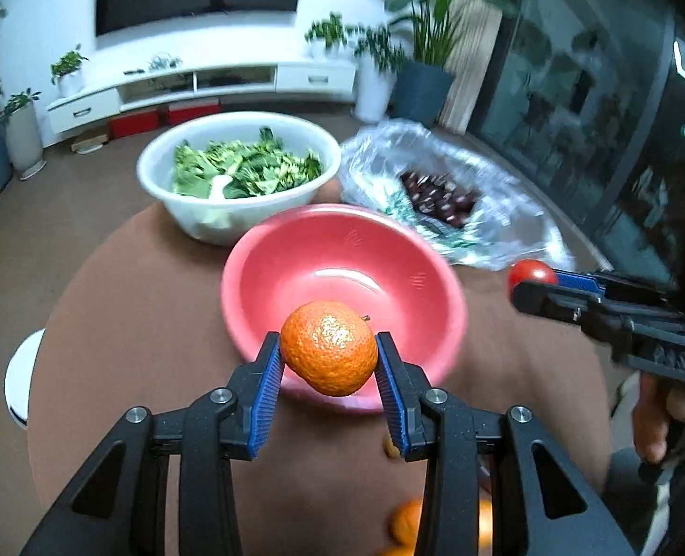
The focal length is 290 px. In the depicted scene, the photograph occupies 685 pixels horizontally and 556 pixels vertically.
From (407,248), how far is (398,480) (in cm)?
21.2

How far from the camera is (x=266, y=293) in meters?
0.249

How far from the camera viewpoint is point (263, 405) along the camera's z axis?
80 millimetres

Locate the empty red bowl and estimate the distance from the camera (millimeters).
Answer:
(290,267), 274 millimeters

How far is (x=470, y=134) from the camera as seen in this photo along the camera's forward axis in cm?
231.3

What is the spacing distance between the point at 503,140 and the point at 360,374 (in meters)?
2.956

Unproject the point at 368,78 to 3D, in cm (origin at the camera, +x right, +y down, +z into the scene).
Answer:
(19.5, -134.8, 162.8)

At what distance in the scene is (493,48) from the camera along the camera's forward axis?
163.4 centimetres

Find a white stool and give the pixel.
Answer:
(19, 379)

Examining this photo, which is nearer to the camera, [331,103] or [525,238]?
[525,238]

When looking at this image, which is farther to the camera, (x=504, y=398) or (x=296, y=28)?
(x=296, y=28)

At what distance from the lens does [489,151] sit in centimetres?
215.5

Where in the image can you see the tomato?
(531,271)

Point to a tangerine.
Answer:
(329, 347)

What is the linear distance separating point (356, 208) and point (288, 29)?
197.1cm

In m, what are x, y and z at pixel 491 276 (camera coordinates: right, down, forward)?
(0.201, 0.000, 0.354)

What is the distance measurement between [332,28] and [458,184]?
64.74 inches

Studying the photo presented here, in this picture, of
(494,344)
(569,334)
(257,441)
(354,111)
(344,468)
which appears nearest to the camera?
(257,441)

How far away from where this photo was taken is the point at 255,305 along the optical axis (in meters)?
0.222

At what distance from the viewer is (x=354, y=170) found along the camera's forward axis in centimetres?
31.5

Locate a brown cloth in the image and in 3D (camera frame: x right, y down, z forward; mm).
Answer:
(139, 323), at (-189, 45, 222)

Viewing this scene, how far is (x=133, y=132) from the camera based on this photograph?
1.335 metres
